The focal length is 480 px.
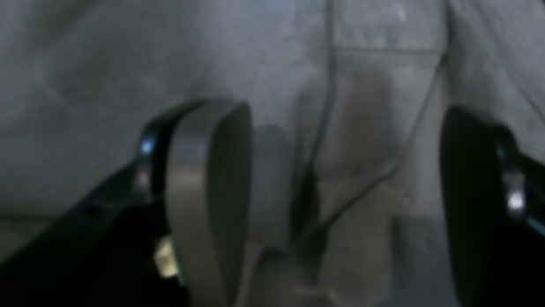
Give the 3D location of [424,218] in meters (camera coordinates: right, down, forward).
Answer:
(0.046, 0.019, 0.140)

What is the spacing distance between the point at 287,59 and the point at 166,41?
0.039m

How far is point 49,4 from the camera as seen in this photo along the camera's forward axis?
6.07 inches

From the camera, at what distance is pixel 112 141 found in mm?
156

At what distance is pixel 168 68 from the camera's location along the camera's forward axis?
0.498ft

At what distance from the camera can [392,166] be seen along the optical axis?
140 millimetres

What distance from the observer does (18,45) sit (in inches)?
6.17

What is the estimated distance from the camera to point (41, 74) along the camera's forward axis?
15.7 centimetres

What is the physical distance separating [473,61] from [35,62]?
0.129 metres

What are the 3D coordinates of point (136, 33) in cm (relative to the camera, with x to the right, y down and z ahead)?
(-3.9, -3.6, 15.3)

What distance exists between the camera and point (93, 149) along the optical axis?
0.156 m

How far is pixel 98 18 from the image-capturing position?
0.505ft

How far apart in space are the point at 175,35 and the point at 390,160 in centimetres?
7.3

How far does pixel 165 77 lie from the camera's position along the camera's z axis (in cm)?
15.2

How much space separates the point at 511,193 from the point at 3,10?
0.497 ft

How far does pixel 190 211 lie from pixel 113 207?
1.2cm

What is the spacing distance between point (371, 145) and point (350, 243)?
1.20 inches

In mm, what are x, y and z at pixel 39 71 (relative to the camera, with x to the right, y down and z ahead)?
(-68, -24, 157)
